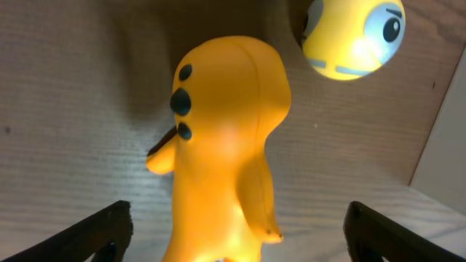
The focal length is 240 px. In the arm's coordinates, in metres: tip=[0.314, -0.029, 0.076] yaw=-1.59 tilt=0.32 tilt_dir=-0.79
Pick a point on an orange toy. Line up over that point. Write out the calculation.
Orange toy: pixel (230, 102)
Going straight down, the gripper lands at: (221, 187)
Offset right in the image: about 0.004 m
Offset up in the image: about 0.043 m
Image right, in the arm's axes = (cos(yaw), sin(yaw)) = (cos(-1.59), sin(-1.59)) = (-0.019, -1.000)
Image up, in the arm's axes = (-sin(yaw), cos(yaw)) = (1.000, -0.019)
Move = offset right * image right + offset up * image up = 0.004 * (-0.019, -1.000) + 0.043 * (1.000, -0.019) = (0.043, -0.005) m
Target = tip + move = (0.314, -0.029) + (0.043, -0.005) = (0.357, -0.034) m
Distance to move = sqrt(0.043^2 + (-0.005)^2) = 0.043 m
Lined up before the move (within 0.02 m)? 0.043 >= 0.02, so no
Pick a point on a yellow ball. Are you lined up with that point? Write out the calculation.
Yellow ball: pixel (353, 33)
Going straight down, the gripper lands at: (221, 187)
Offset right in the image: about 0.073 m
Offset up in the image: about 0.077 m
Image right, in the arm's axes = (cos(yaw), sin(yaw)) = (cos(-1.59), sin(-1.59)) = (-0.019, -1.000)
Image up, in the arm's axes = (-sin(yaw), cos(yaw)) = (1.000, -0.019)
Move = offset right * image right + offset up * image up = 0.073 * (-0.019, -1.000) + 0.077 * (1.000, -0.019) = (0.076, -0.074) m
Target = tip + move = (0.314, -0.029) + (0.076, -0.074) = (0.390, -0.103) m
Distance to move = sqrt(0.076^2 + (-0.074)^2) = 0.106 m
Lined up (within 0.02 m)? 0.106 >= 0.02, so no
